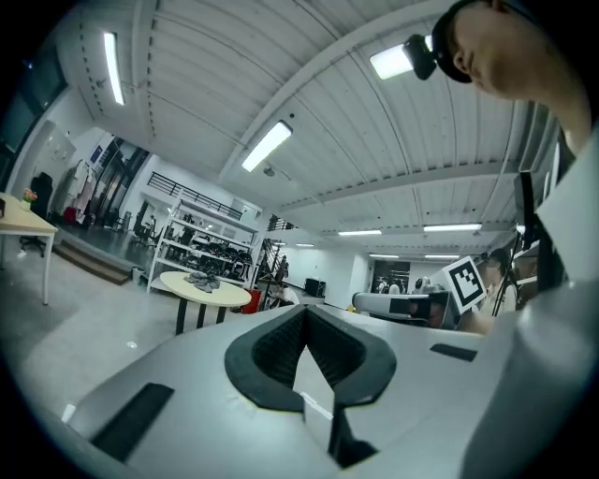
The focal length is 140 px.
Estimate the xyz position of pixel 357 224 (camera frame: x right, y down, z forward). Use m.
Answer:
(1.675, -0.404, 4.076)

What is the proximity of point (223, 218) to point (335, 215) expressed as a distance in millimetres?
2889

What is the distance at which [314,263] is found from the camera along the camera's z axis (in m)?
6.38

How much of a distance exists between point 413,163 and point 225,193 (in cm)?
895.3

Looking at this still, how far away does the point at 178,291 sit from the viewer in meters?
0.87

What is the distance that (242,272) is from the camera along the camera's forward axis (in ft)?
9.60

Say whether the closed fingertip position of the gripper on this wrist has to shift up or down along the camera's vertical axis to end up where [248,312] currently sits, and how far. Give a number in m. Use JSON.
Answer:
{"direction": "down", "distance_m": 1.527}

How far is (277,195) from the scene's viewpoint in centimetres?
361.6

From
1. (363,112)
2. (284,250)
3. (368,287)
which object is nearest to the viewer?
(363,112)

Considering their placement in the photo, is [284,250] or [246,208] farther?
[246,208]

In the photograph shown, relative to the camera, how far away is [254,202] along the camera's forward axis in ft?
12.14

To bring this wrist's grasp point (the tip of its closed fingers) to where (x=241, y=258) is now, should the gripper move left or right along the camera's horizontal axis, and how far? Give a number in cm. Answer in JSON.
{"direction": "left", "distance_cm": 135.2}

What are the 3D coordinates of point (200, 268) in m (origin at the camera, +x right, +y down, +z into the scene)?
(-2.060, 0.603, 2.471)

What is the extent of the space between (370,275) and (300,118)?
6258 mm

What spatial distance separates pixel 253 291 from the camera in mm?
2818

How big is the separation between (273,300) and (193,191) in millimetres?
7358

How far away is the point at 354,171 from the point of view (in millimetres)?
2146

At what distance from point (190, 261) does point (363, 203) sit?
12.458 ft

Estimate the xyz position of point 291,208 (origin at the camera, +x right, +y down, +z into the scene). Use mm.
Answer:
(-299, -837, 3830)

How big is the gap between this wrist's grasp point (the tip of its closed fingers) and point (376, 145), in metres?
2.16

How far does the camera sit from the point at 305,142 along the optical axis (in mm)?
1828

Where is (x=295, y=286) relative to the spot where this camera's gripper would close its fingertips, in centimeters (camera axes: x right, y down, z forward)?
(-35.9, 234.5, 664.1)

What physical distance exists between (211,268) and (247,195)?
2084 mm

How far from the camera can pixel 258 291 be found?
2893mm

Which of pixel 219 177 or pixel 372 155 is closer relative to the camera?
pixel 372 155

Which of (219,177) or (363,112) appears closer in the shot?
(363,112)

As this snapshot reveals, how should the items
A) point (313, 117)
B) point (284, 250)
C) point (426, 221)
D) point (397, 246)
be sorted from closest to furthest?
point (313, 117)
point (426, 221)
point (397, 246)
point (284, 250)
